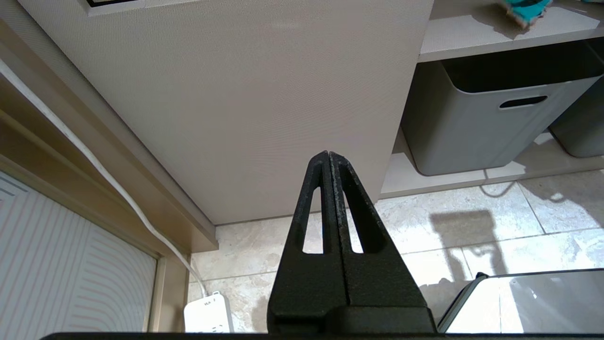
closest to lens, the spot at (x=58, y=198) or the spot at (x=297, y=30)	the spot at (x=297, y=30)
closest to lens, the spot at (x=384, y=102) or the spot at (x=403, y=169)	the spot at (x=384, y=102)
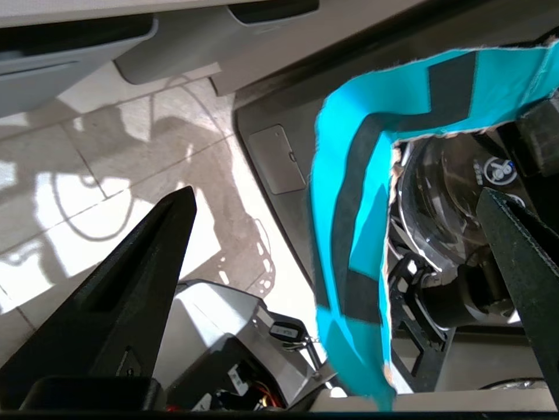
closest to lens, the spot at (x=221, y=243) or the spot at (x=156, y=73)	the spot at (x=156, y=73)
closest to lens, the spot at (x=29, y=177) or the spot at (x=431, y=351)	the spot at (x=431, y=351)
